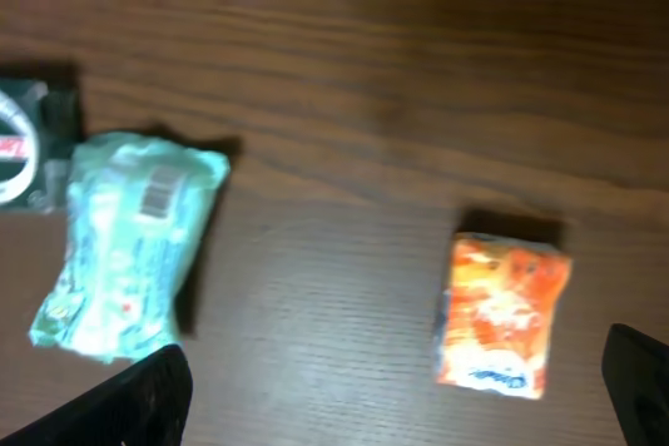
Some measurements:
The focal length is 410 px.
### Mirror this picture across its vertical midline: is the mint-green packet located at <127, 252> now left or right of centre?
Right.

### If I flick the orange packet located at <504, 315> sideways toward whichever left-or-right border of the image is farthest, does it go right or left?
Left.

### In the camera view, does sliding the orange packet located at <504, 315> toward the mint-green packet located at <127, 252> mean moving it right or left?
Left.

